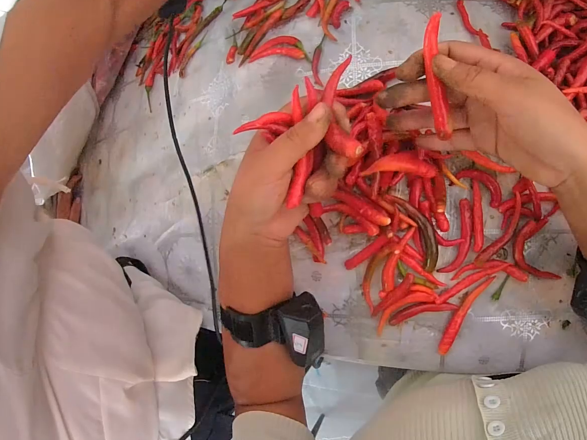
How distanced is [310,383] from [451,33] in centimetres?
118.1

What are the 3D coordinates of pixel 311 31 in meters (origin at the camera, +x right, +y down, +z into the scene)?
(0.009, -0.215, 0.306)

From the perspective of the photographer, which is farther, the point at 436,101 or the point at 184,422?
the point at 184,422

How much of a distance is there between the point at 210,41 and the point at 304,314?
0.36 metres

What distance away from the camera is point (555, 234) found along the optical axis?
209 millimetres

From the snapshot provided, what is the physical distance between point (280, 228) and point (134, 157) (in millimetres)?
316

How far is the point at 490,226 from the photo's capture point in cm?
23.7

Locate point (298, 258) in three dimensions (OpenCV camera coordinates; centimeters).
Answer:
(0.5, 3.8, 31.2)

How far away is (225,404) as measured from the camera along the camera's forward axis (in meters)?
0.35

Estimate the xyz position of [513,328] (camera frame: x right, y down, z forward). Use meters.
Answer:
(0.204, 0.103, 0.225)

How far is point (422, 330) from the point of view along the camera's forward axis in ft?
0.86

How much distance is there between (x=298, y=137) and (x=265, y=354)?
193 mm

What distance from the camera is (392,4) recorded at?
10.51 inches

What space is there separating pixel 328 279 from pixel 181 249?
18.9 centimetres

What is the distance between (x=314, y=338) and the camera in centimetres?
24.3

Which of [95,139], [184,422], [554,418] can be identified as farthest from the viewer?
[95,139]

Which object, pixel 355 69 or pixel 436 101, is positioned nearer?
pixel 436 101

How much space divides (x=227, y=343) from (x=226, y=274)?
7.9cm

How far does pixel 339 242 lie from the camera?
295mm

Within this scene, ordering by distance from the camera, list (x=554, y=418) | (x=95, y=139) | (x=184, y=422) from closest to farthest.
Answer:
(x=554, y=418) < (x=184, y=422) < (x=95, y=139)

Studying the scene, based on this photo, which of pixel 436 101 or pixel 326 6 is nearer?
pixel 436 101

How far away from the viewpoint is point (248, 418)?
0.26 meters

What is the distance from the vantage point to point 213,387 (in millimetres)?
346
